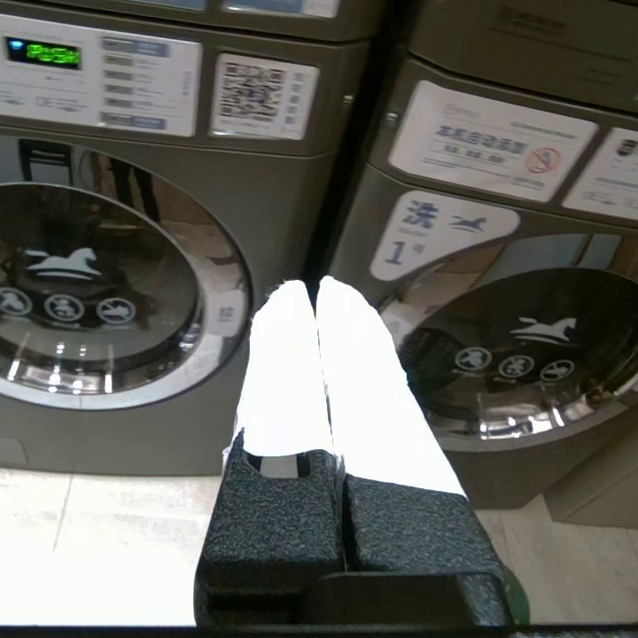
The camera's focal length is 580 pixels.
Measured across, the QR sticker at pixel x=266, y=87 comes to 101mm.
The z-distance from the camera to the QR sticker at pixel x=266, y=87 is 596mm.
